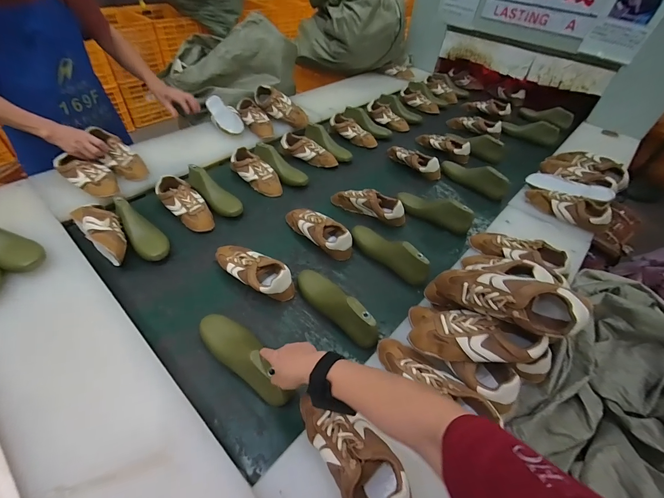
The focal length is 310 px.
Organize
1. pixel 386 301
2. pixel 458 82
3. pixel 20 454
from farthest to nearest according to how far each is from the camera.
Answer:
pixel 458 82 > pixel 386 301 > pixel 20 454

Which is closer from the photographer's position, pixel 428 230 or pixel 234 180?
pixel 428 230

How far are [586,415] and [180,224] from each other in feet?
3.527

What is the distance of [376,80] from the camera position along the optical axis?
5.639 feet

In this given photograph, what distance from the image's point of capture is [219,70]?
135.3 centimetres

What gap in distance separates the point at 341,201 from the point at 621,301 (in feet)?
2.371

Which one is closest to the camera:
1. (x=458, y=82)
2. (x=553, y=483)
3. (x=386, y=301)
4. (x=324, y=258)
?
(x=553, y=483)

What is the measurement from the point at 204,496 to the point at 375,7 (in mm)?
1916

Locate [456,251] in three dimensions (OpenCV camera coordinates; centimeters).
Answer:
(35.9, 0.8, 90.0)

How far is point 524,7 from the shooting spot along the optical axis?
1504 millimetres

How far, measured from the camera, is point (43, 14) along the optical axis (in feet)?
2.879

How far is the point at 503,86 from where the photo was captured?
5.988ft

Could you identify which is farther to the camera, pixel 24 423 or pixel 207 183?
pixel 207 183

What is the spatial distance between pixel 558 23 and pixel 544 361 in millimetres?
1672

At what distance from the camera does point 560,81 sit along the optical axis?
1.569m

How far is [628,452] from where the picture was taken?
57.4 cm

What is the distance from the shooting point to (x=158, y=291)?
742mm

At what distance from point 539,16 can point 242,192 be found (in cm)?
164.6

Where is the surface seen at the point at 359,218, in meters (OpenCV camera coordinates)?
(0.090, -0.100, 1.009)

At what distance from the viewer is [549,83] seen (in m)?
1.606

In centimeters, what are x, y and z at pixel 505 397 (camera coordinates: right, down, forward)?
(28.9, 24.7, 51.9)

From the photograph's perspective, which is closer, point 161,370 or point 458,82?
point 161,370

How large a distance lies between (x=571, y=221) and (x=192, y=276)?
3.658 feet
